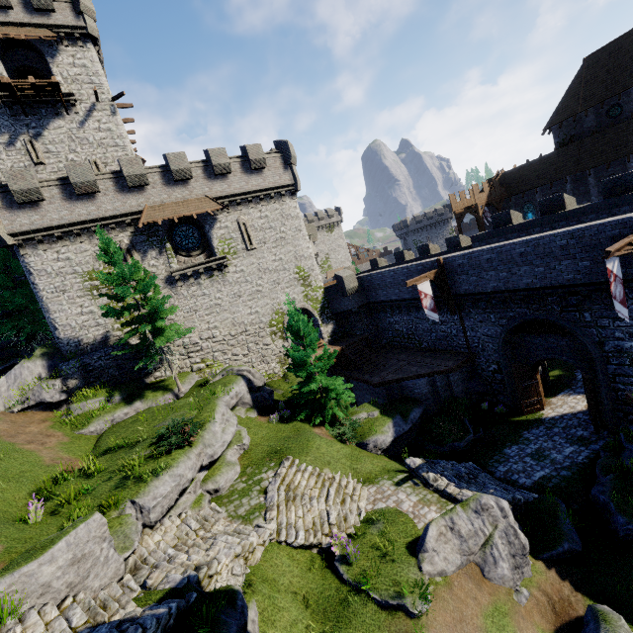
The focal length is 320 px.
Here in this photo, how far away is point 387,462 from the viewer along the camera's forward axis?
16531mm

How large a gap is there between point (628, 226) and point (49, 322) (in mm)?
30602

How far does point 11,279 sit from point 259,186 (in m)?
21.0

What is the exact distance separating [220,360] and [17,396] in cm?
1164

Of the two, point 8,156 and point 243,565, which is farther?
point 8,156

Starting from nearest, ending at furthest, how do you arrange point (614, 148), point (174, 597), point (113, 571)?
point (174, 597) → point (113, 571) → point (614, 148)

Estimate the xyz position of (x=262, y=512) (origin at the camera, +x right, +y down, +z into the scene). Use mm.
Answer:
(-2054, 7483, 12062)

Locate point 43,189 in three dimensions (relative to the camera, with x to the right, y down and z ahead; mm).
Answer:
(-16768, -7793, 19406)

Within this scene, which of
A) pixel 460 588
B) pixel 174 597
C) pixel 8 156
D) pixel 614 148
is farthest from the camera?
pixel 614 148

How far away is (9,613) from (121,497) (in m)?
4.06

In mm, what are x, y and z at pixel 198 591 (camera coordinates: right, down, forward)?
(-2952, 6881, 7906)

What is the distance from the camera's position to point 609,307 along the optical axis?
1477 centimetres

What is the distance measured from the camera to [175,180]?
2267 cm

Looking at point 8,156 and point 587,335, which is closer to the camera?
point 587,335

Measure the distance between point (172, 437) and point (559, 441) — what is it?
19.7m

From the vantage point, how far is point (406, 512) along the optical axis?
40.8ft

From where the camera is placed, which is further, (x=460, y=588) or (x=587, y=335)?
(x=587, y=335)

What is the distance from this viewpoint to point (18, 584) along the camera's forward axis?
7328mm

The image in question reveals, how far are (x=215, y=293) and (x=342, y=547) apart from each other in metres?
18.8

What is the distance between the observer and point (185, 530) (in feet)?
36.5

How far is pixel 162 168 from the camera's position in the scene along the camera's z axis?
22.5 metres

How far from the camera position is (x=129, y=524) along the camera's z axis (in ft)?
32.9

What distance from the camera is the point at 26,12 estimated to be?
916 inches
